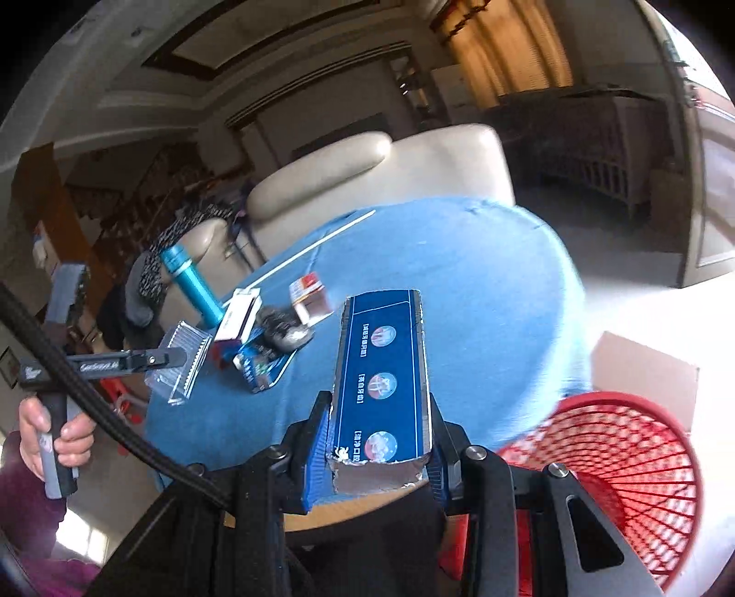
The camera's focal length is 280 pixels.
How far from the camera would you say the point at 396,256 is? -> 50.5 cm
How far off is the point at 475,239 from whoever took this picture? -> 43.9 cm
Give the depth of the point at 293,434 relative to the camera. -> 9.2 cm
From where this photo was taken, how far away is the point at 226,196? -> 299.2 cm
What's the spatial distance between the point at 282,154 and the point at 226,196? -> 163.0 cm
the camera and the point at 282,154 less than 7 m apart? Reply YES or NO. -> YES
